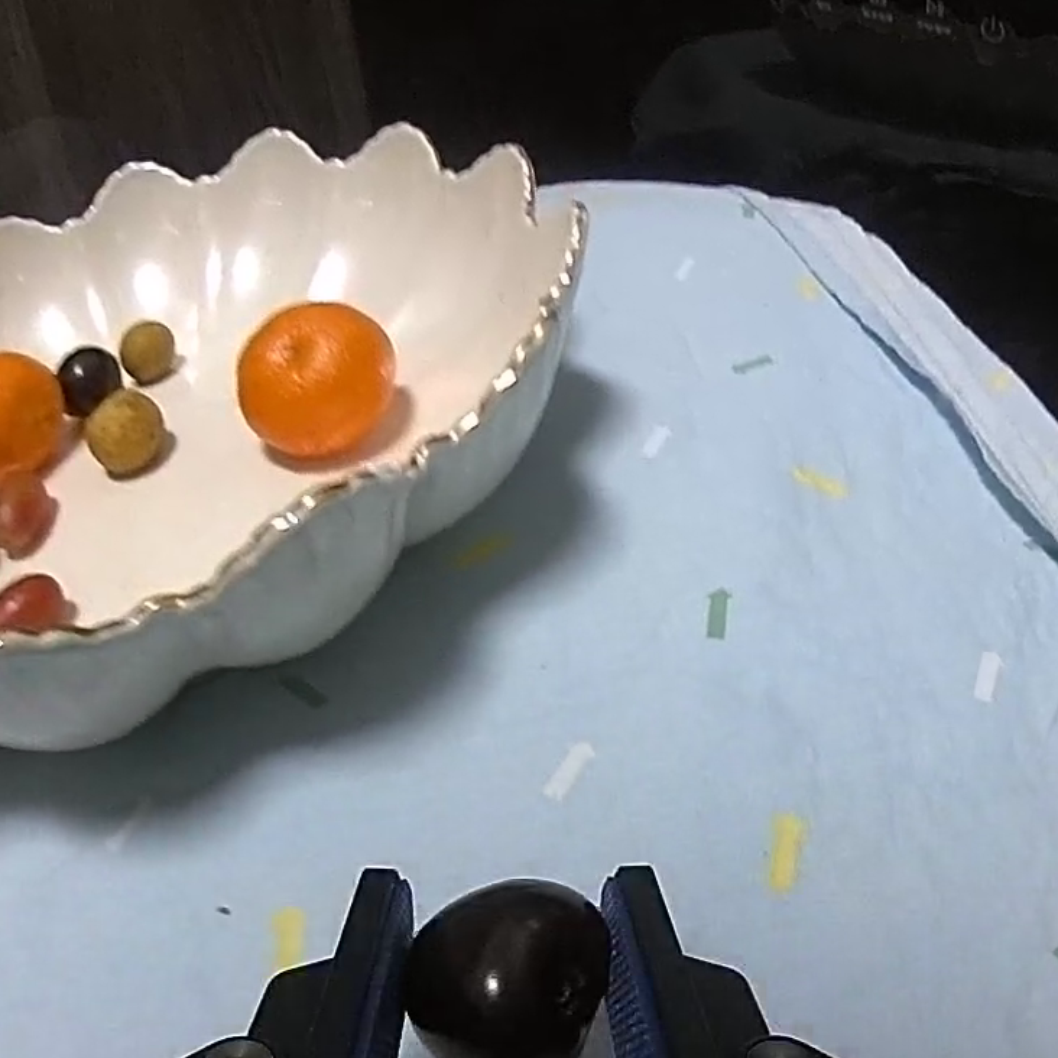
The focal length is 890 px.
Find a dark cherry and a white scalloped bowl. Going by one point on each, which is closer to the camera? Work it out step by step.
Dark cherry: at (503, 979), depth ≈ 10.3 cm
White scalloped bowl: at (262, 587), depth ≈ 14.6 cm
Compare the depths: 10.3 < 14.6
Answer: dark cherry
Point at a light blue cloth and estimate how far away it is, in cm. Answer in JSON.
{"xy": [953, 737], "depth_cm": 17.1}
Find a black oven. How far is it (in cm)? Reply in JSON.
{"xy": [1050, 65], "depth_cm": 25.8}
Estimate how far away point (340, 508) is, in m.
0.141
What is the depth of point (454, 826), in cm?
17.6
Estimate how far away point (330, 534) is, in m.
0.145
